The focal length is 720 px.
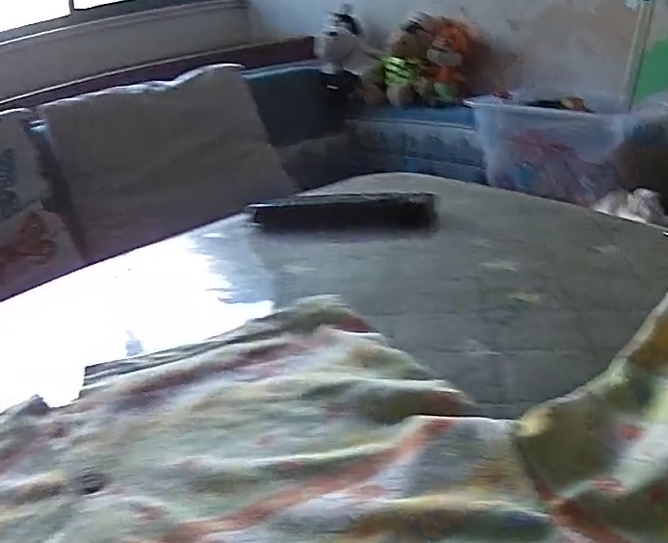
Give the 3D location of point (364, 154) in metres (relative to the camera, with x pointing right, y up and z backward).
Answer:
(0.094, 0.372, -2.242)

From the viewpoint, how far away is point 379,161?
220.0cm

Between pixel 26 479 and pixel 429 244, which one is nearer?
pixel 26 479

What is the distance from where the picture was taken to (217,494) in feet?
0.91

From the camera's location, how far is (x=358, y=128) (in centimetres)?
223.2

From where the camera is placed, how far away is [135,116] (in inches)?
73.35

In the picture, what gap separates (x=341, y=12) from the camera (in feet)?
7.70

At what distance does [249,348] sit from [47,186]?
1.54m

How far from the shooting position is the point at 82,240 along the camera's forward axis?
178.3cm

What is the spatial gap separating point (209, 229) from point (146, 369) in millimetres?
288

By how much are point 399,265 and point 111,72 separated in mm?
2402

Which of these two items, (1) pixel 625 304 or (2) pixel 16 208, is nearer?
(1) pixel 625 304

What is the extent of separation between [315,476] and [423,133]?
1819 millimetres

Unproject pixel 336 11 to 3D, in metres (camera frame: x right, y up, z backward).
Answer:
(0.009, 0.957, -2.491)

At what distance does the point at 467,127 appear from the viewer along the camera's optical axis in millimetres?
1873

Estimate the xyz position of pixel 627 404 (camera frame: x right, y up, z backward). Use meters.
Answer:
(0.114, -0.048, -0.258)

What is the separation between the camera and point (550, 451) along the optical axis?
0.851ft

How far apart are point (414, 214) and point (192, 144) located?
56.25 inches

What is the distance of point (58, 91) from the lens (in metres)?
2.19

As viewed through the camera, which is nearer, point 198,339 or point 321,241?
point 198,339

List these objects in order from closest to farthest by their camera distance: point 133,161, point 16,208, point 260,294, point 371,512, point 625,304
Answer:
1. point 371,512
2. point 625,304
3. point 260,294
4. point 16,208
5. point 133,161

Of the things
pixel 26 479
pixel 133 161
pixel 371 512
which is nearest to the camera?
pixel 371 512

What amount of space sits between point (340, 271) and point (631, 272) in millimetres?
205
